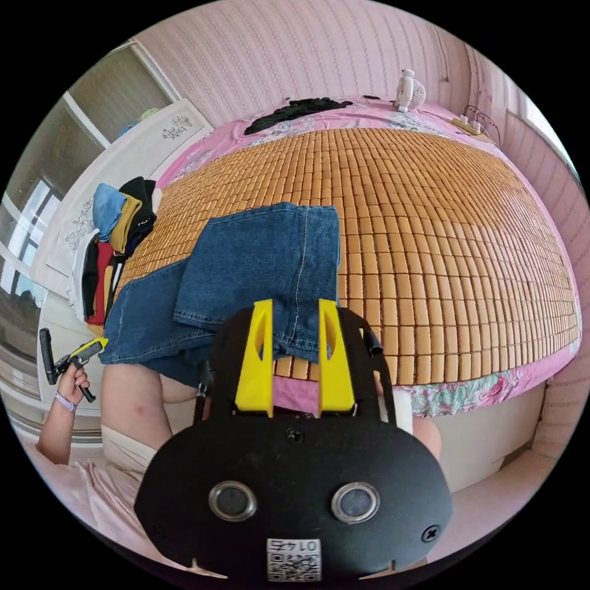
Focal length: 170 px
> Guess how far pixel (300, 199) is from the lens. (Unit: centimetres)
38.9 cm.
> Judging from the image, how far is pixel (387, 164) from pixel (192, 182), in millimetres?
882 mm.
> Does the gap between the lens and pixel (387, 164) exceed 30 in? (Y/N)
N.
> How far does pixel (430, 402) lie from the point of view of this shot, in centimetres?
19.3 cm.
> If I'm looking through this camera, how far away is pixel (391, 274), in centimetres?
26.2 cm.
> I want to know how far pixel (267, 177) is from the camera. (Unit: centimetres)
46.8 cm.
